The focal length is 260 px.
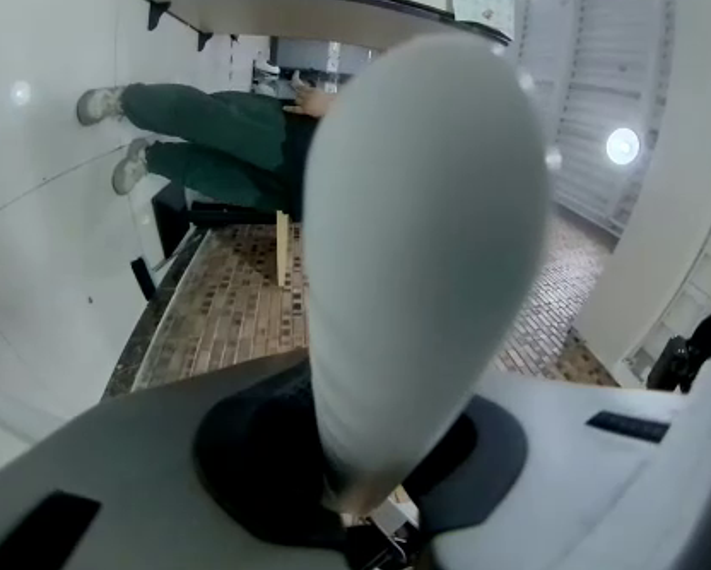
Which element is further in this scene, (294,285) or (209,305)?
(294,285)

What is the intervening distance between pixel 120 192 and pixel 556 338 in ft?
7.546

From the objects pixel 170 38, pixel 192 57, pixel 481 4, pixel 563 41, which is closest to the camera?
pixel 481 4

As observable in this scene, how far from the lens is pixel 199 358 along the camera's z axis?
101.9 centimetres

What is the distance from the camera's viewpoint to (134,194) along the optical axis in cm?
89.0

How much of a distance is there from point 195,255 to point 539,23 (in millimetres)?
7489

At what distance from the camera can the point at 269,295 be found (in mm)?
1375

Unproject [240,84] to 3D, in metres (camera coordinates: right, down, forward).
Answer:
(-1.348, -2.204, 2.191)

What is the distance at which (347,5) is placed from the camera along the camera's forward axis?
675 millimetres

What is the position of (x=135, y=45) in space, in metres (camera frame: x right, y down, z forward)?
(-0.938, -0.918, 0.559)

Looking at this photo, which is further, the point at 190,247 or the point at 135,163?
the point at 190,247

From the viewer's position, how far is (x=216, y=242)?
164.4 cm

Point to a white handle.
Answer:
(428, 250)

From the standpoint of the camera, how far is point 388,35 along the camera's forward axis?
993 mm

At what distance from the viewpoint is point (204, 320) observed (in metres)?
1.163

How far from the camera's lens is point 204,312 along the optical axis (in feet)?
3.945

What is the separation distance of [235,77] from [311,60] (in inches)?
111.75

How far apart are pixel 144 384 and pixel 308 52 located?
18.169ft
